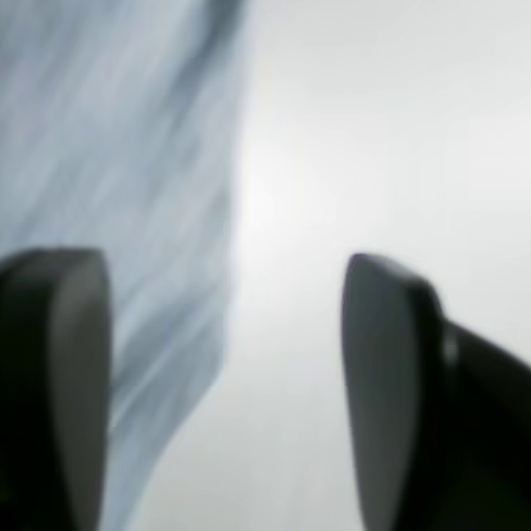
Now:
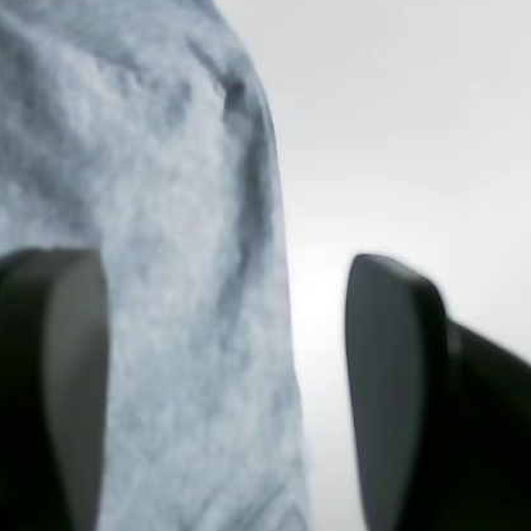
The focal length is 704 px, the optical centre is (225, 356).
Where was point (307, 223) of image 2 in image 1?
[269, 37]
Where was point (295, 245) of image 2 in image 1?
[255, 55]
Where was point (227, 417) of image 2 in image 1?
[164, 210]
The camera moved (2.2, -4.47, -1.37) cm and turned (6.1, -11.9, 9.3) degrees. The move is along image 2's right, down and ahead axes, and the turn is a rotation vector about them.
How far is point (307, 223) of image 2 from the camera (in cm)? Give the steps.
Same point in image 1: (269, 37)
Lens distortion: small
Corrected for the turn = (269, 37) rotated by (-6.1, 11.9, -9.3) degrees = (368, 102)
Parallax in y = 102 - 223 = -121 px
Pixels from centre = 102 - 356 = -254 px
Depth = (focal length * move down - pixels from centre * move ahead) / parallax = (704 * (-4.47) - (-254) * (-1.37)) / (-121) = (-3146.88 - 347.98) / (-121) = -3494.86 / (-121) = 28.9 cm
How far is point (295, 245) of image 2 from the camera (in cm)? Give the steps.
Same point in image 1: (255, 55)
Lens distortion: small
Corrected for the turn = (255, 55) rotated by (-6.1, 11.9, -9.3) degrees = (357, 122)
Parallax in y = 122 - 245 = -123 px
Pixels from centre = 122 - 356 = -234 px
Depth = (focal length * move down - pixels from centre * move ahead) / parallax = (704 * (-4.47) - (-234) * (-1.37)) / (-123) = (-3146.88 - 320.58) / (-123) = -3467.46 / (-123) = 28.2 cm
